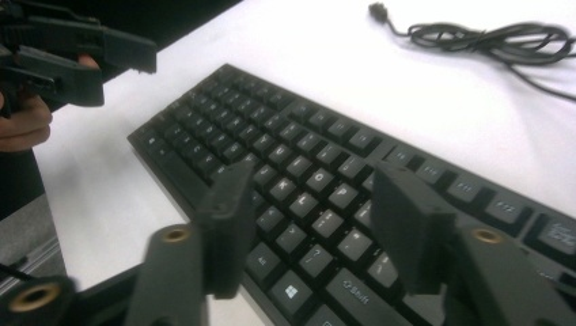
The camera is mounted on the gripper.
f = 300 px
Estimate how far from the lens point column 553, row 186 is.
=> 6.4 in
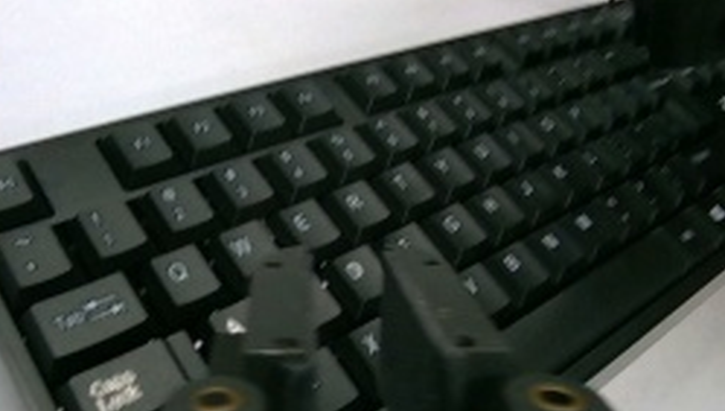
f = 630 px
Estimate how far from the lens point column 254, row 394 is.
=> 2.7 in
